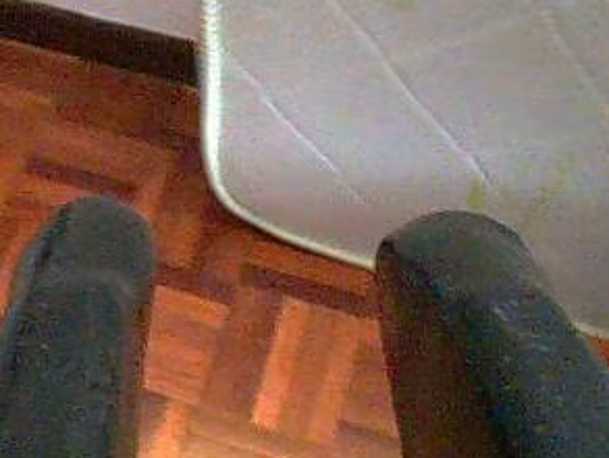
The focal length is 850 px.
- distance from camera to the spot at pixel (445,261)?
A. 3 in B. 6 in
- A. 3 in
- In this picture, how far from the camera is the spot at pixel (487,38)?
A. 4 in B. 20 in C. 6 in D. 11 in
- B. 20 in
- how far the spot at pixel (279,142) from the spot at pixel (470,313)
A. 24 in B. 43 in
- A. 24 in
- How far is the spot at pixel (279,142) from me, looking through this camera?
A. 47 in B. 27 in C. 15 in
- B. 27 in
